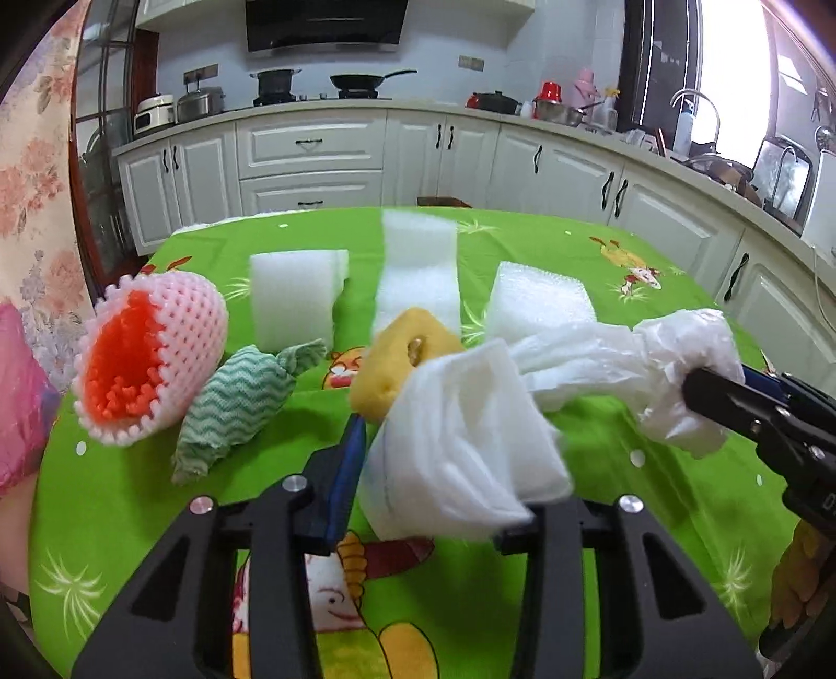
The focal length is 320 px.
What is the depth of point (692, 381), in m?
0.095
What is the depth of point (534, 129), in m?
1.113
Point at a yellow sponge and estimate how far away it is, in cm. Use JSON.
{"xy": [413, 338], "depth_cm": 13.9}
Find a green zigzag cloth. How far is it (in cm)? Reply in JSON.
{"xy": [251, 387], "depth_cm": 13.3}
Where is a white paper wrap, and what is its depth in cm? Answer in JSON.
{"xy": [463, 448], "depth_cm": 7.7}
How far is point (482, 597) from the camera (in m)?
0.101
